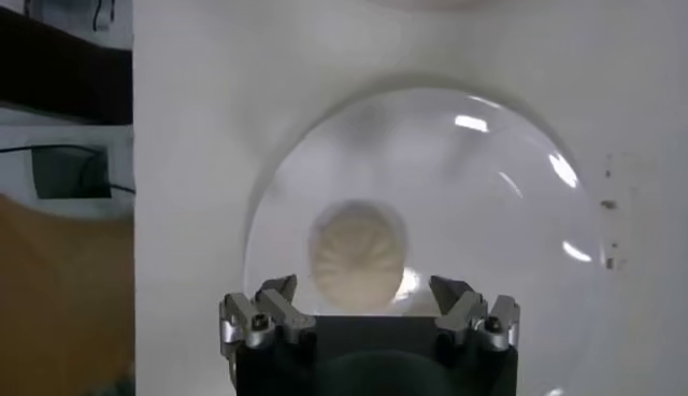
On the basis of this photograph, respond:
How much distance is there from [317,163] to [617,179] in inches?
11.19

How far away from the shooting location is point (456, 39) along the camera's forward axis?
1.062 feet

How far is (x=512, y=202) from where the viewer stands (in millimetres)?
323

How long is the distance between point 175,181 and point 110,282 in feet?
2.956

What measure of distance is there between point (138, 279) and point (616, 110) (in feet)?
1.542

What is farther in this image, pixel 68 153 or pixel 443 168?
pixel 68 153

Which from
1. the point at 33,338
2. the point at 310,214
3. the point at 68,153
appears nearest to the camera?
the point at 310,214

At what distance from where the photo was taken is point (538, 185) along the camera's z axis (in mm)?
319

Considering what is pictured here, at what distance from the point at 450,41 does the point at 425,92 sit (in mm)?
67

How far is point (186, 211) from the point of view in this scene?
31.6cm

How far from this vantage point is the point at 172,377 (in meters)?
0.313

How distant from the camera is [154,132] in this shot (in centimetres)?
31.6

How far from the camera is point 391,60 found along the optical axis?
12.66 inches

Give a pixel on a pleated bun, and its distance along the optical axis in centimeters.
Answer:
(358, 255), 31.7 centimeters

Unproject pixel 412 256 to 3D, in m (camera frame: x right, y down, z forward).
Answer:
(0.058, 0.052, 0.321)

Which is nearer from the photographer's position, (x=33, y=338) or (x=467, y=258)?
(x=467, y=258)

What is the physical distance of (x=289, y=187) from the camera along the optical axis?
30.2 centimetres

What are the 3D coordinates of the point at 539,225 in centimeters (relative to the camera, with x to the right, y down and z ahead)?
(17.6, 2.4, 32.3)
